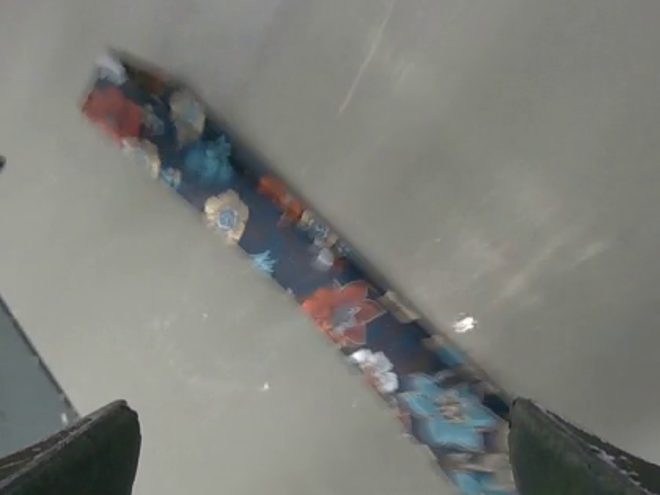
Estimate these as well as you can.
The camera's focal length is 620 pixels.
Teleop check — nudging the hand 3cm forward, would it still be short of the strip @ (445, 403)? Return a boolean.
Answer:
True
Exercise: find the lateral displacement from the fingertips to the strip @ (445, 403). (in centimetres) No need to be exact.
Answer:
5cm right.
